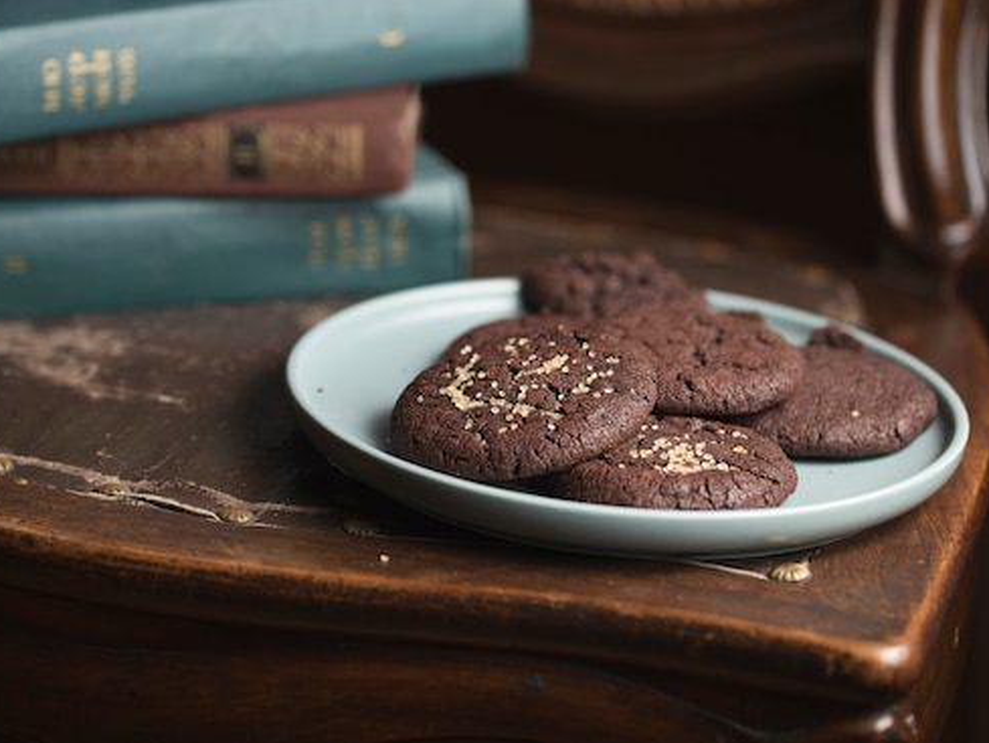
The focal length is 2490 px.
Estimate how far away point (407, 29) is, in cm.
88.0
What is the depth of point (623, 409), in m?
0.679
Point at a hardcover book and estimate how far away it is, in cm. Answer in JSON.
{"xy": [152, 21], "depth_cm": 83.4}
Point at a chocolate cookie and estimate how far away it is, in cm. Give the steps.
Pixel: (522, 403)
Endpoints: (391, 432), (654, 377)
Span in the image = sqrt((654 - 391)^2 + (432 - 377)^2) = 269 px
Real span ≈ 7.4 cm
Distance = focal length * real span / span in the image = 2490 * 7.4 / 269 = 68.5 cm
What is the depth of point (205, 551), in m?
0.680
